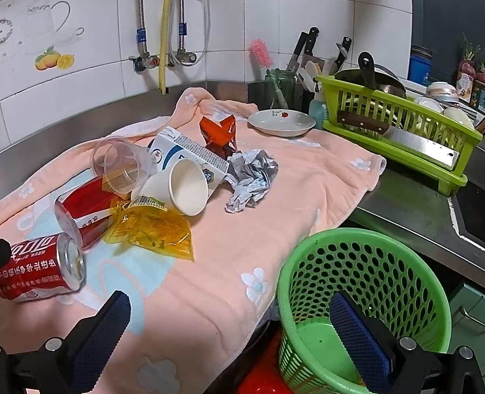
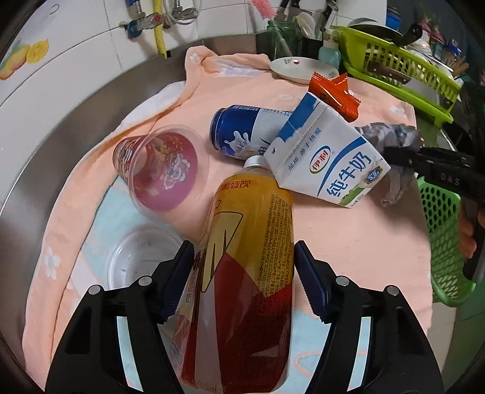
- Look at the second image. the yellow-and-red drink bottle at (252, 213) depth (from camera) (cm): 11.0
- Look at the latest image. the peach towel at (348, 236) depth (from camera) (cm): 16.2
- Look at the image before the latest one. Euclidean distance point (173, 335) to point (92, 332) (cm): 14.7
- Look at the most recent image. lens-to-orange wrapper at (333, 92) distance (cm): 15.5
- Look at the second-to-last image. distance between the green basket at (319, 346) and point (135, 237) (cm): 41.9
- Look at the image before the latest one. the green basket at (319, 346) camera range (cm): 42.5
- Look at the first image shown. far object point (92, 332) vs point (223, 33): point (223, 33)
